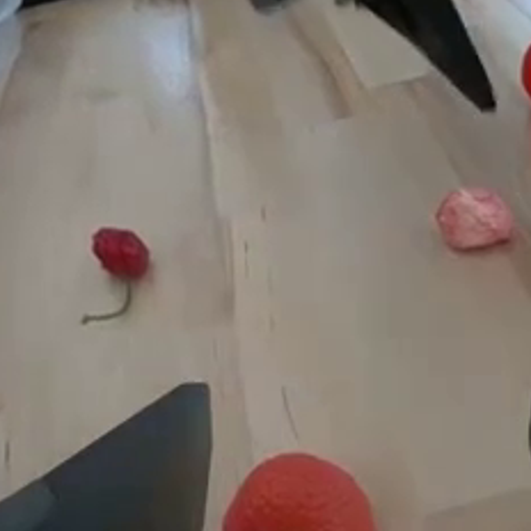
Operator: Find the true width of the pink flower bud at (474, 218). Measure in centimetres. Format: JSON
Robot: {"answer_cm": 2.8}
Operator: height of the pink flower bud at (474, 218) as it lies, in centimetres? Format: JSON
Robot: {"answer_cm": 1.7}
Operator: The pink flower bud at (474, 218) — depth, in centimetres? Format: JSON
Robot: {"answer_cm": 29.3}
